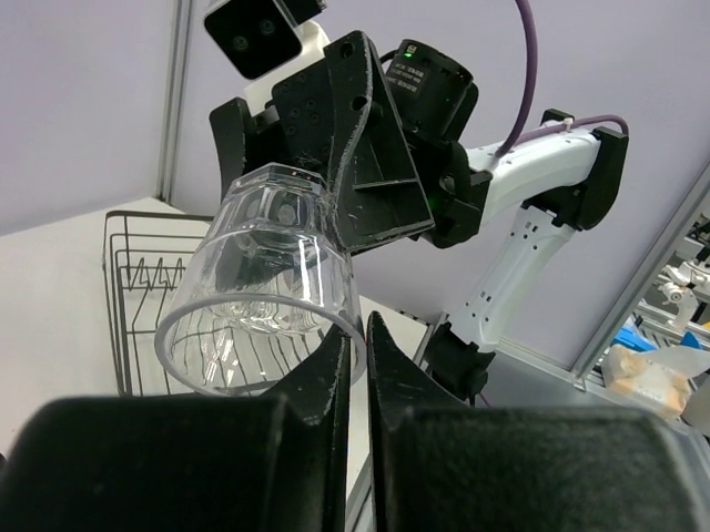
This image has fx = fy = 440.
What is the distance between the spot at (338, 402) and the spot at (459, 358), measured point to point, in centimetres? Roughly 52 cm.
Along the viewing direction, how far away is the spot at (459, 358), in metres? Roughly 0.57 m.
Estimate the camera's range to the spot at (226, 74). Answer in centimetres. Roughly 91 cm.
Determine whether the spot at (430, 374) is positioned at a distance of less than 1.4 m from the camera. Yes.
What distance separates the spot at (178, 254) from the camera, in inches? Roughly 32 in.
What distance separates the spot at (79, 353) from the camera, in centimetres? Roughly 56 cm.
